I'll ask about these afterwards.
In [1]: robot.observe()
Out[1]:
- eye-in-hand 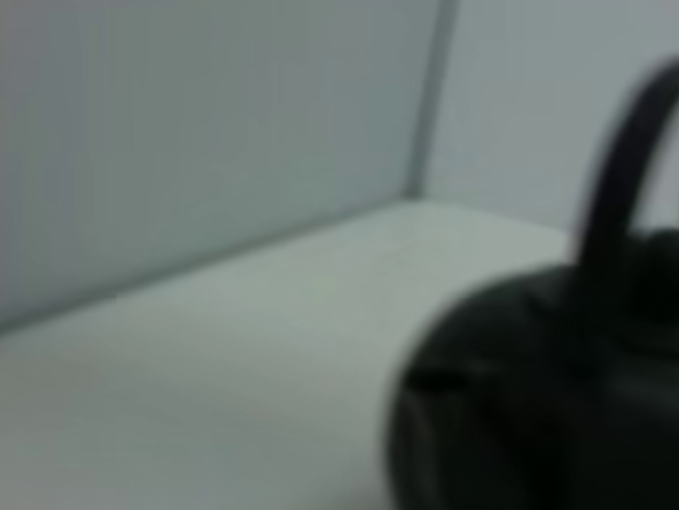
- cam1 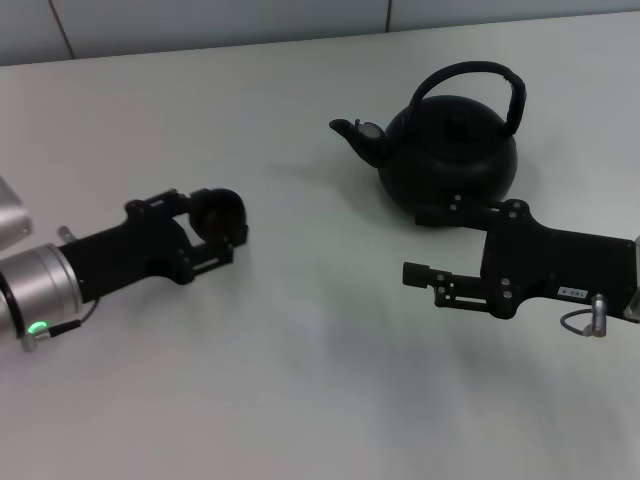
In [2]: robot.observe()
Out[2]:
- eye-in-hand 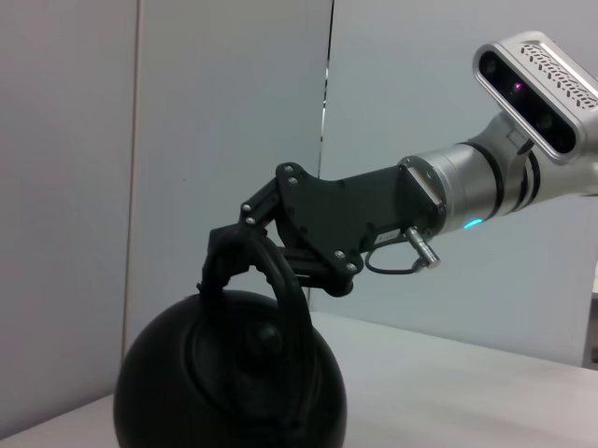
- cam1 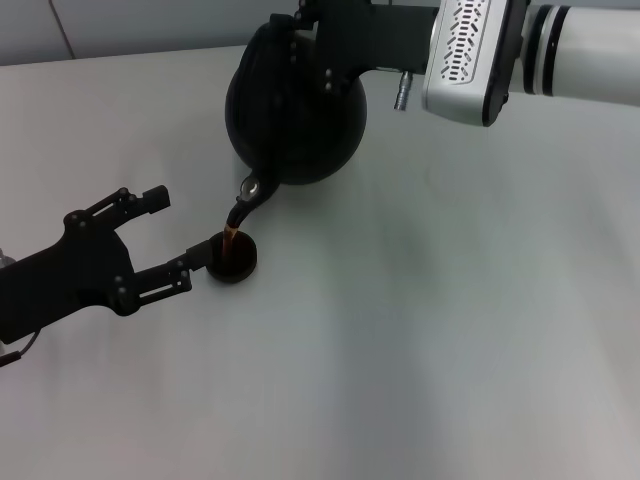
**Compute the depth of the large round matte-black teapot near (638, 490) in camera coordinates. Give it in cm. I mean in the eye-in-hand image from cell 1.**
34.3cm

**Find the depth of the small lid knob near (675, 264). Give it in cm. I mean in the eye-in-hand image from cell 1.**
37.7cm

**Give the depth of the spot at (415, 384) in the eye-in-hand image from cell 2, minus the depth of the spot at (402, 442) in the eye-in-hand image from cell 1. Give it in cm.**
24.4cm

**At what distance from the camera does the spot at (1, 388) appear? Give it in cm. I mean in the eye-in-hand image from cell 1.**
49.4cm

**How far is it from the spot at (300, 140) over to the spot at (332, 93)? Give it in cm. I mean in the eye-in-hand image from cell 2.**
10.3cm

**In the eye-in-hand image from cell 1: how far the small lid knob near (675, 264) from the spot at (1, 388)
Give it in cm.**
24.4cm

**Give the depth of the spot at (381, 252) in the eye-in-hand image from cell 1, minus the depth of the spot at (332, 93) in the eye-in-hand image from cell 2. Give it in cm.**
-12.7cm

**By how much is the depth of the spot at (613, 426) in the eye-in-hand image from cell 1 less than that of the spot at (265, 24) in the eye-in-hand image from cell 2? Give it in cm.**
36.2cm

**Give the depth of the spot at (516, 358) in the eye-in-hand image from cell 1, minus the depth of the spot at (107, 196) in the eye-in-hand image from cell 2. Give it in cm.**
-16.1cm

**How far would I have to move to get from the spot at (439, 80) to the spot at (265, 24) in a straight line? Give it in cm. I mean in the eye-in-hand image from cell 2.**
25.9cm

